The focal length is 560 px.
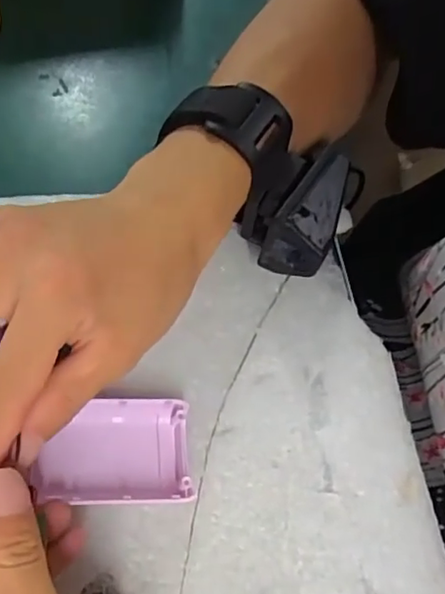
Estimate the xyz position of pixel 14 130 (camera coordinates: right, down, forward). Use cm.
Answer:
(-12.2, -9.7, 31.5)

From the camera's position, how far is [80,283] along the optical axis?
7.02 inches

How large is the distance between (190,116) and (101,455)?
156 millimetres

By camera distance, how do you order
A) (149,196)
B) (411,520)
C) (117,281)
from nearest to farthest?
1. (117,281)
2. (149,196)
3. (411,520)

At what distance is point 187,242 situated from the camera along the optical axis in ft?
0.726

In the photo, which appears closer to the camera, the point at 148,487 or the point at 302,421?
the point at 148,487

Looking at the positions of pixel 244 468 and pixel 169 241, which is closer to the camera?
pixel 169 241

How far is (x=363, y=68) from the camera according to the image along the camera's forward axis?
0.304 meters

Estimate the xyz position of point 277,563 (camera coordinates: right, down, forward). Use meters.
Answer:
(0.021, 0.110, 0.232)

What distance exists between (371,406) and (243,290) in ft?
0.266

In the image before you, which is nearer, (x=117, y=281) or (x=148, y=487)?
(x=117, y=281)

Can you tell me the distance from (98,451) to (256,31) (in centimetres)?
22.9

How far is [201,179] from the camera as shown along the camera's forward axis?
244 millimetres

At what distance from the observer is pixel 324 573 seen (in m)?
0.234

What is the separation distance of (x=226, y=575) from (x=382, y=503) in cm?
7.5

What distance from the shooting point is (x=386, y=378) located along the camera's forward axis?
0.282 metres

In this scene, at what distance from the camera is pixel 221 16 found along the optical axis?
0.384 metres

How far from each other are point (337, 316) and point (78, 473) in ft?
0.477

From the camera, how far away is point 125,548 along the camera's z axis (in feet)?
0.741

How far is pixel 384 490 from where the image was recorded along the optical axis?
0.837ft

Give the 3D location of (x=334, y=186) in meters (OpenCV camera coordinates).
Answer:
(0.051, -0.052, 0.286)

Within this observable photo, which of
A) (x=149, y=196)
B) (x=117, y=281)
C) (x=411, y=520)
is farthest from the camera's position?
(x=411, y=520)

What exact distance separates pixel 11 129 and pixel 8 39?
0.081 metres
